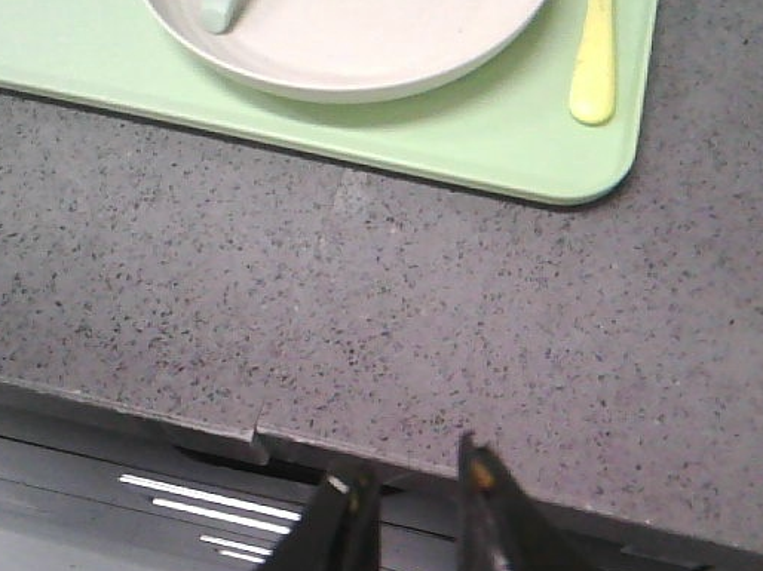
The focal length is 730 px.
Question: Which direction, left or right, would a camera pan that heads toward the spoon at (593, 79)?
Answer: right

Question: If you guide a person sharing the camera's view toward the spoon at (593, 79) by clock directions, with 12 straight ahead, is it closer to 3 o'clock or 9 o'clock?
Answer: 3 o'clock

